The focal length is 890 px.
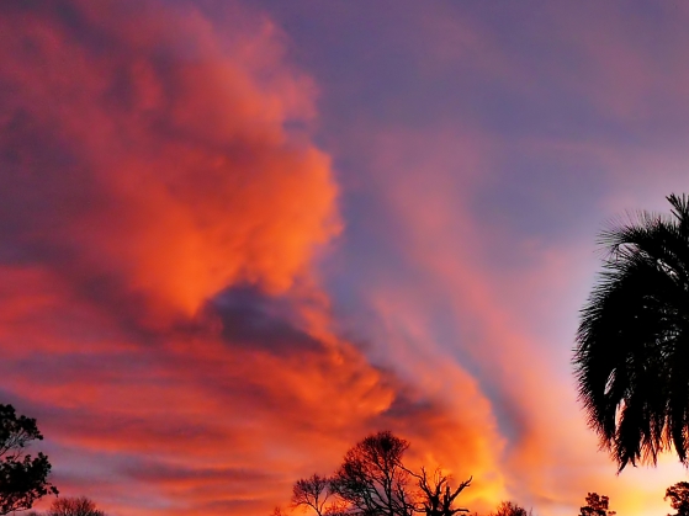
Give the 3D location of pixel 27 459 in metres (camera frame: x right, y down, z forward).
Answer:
(-16.31, 10.40, 44.14)

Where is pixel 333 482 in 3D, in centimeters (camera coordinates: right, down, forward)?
(-46, 925, 3625)

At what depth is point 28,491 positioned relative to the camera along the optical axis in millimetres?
43334

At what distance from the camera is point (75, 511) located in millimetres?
44827

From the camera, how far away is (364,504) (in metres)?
35.5

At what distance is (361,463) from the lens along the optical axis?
36.0m

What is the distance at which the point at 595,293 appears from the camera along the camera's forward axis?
18.1 metres

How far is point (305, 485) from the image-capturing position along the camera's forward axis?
120 feet

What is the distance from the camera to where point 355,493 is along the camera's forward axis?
1406 inches

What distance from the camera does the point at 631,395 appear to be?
1731 centimetres

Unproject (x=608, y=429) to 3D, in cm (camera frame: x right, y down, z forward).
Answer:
(509, 333, 1751)

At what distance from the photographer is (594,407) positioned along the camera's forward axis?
694 inches
